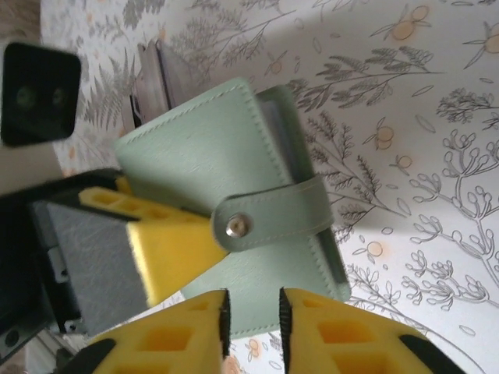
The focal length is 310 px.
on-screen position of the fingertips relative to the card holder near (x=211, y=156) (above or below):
Below
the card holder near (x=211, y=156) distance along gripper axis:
44 mm
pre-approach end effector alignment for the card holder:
Left: 17 mm, up: 32 mm
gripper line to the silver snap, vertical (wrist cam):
Up: 7 mm
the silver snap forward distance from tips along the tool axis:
32 mm
